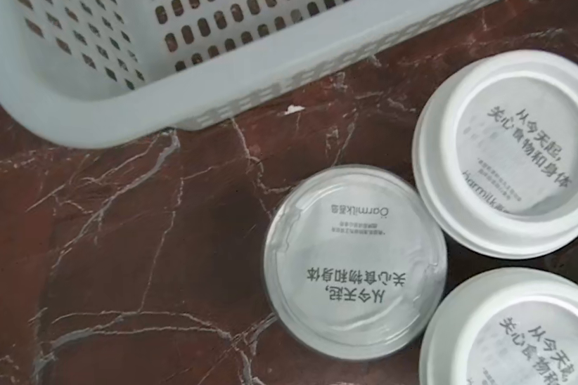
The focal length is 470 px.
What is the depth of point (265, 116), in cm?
25.4
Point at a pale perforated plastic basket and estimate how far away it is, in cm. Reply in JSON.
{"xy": [157, 6], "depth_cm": 25.6}
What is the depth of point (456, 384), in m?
0.158
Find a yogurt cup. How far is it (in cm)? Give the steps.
Position in the image: (354, 252)
Edge pixels: (301, 183), (405, 345)
Span in the image = sqrt((405 - 301)^2 + (345 - 183)^2) = 193 px
Actual span ≈ 7.2 cm
Depth = focal length * actual span / span in the image = 470 * 7.2 / 193 = 17.5 cm
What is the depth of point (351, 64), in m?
0.255
